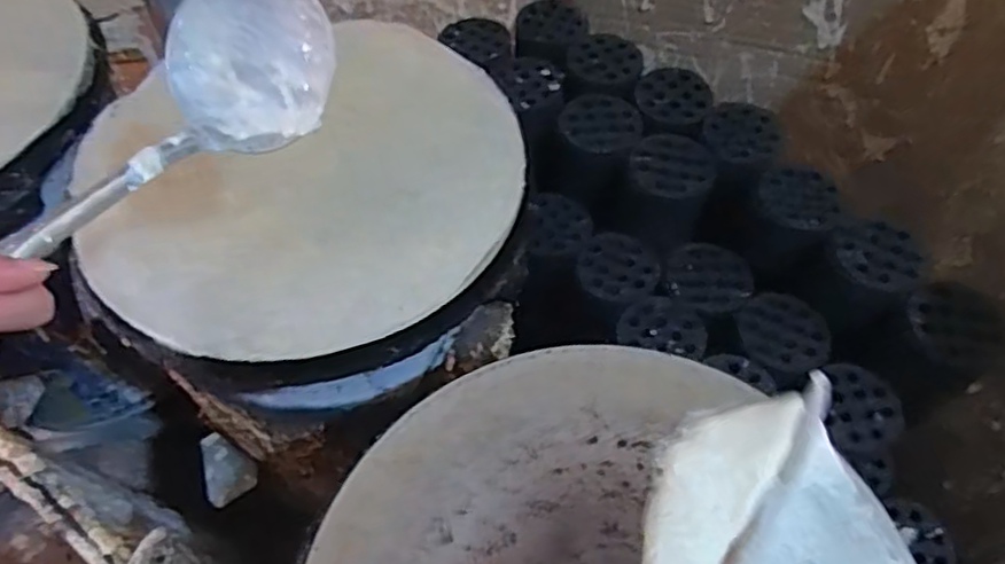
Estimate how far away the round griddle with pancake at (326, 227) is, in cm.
65.6
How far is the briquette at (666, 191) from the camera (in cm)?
90.0
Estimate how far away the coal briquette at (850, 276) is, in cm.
81.8
